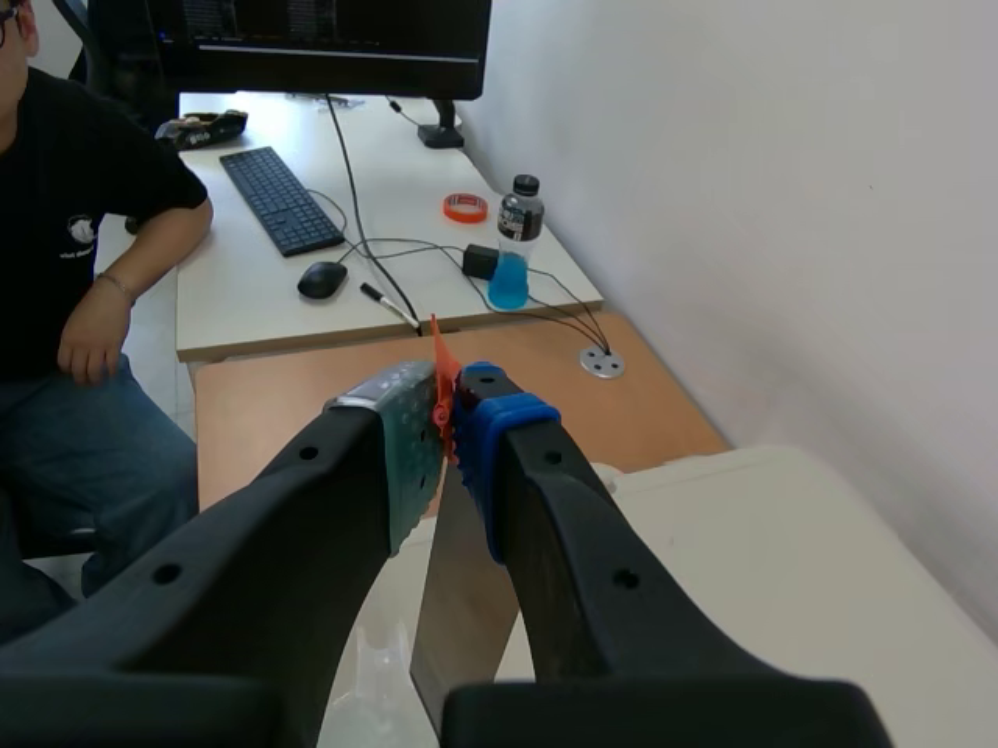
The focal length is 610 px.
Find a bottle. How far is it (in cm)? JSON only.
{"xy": [521, 217], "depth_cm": 91.0}
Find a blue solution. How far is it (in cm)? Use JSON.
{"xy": [507, 287], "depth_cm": 101.4}
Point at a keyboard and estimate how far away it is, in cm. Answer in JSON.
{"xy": [297, 225], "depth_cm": 110.1}
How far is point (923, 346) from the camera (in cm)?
60.2
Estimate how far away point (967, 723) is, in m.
0.406
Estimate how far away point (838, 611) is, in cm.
45.6
